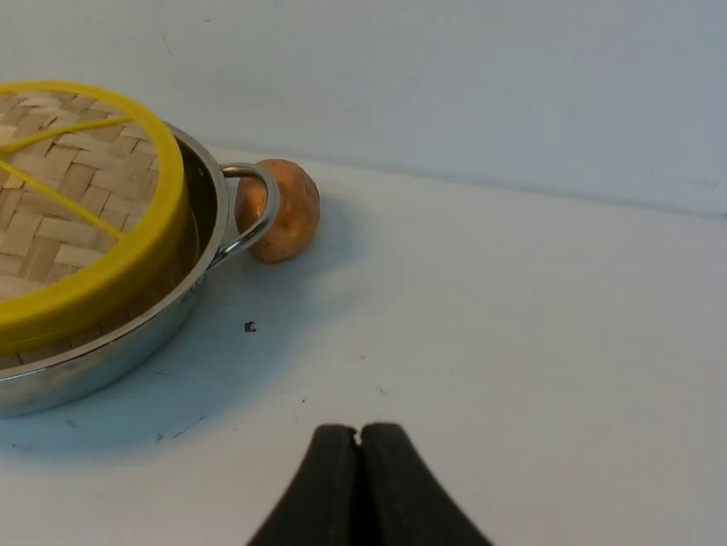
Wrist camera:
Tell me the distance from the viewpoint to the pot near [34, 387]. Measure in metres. 0.39 m
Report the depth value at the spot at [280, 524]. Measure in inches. 3 in
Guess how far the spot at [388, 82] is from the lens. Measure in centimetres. 57 cm
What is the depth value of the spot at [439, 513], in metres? 0.09 m
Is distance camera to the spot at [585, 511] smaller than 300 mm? nope
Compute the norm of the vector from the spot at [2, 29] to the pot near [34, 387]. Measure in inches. 14 in
